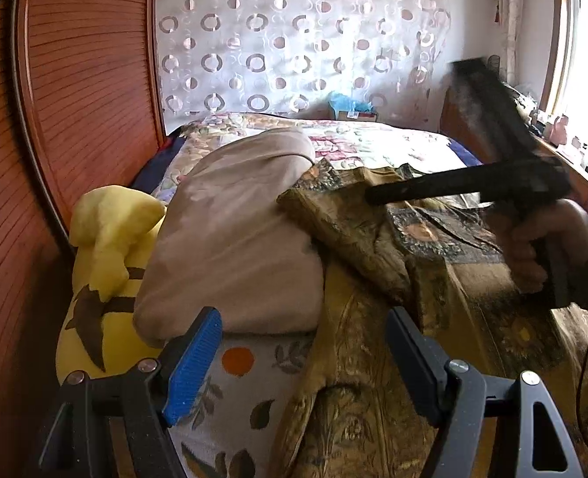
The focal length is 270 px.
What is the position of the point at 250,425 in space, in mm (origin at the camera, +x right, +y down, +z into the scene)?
(-24, 101, 121)

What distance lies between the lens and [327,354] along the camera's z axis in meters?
0.14

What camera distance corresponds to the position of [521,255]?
163 mm

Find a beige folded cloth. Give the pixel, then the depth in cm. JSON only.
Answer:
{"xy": [230, 234], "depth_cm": 19.6}

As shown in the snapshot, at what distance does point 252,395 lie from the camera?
0.443ft

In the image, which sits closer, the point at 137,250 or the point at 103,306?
the point at 103,306

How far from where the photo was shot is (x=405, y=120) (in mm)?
1878

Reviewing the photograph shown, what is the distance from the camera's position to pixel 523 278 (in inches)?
6.79

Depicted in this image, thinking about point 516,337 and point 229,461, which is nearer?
point 229,461

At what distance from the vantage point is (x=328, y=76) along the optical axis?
5.480 feet

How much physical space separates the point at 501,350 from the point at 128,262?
413mm

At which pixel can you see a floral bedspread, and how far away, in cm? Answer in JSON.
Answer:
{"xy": [375, 141], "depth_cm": 111.1}

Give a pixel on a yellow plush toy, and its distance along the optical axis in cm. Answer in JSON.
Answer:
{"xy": [107, 238], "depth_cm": 28.4}

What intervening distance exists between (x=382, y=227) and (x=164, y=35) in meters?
2.01

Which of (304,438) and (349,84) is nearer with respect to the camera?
(304,438)

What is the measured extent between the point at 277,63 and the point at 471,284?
6.153ft

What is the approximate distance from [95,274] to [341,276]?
0.27m

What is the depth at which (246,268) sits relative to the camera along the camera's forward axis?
0.18 metres

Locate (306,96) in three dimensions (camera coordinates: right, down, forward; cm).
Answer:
(8.3, -102.6, 176.1)

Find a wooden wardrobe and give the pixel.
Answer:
(90, 80)

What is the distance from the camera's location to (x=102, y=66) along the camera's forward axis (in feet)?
1.60
